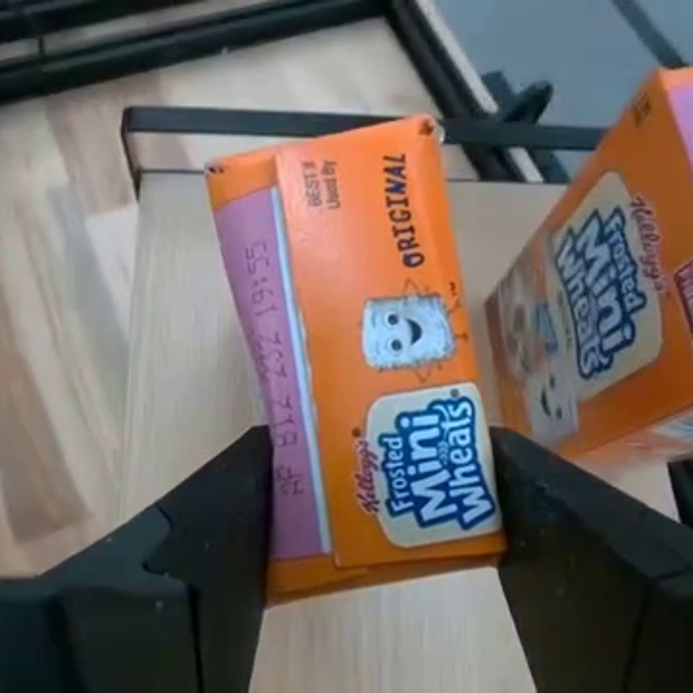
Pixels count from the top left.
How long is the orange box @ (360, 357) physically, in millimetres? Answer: ~65 mm
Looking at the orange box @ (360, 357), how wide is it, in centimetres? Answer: ~3.1 cm
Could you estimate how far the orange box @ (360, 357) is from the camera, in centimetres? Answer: ~8.8 cm
